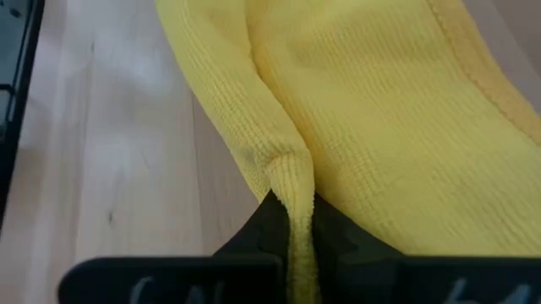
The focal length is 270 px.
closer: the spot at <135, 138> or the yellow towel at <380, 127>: the yellow towel at <380, 127>
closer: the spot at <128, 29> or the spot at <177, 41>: the spot at <177, 41>
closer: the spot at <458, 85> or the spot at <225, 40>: the spot at <458, 85>
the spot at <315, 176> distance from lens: 10.1 centimetres
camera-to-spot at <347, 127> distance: 9.9 centimetres
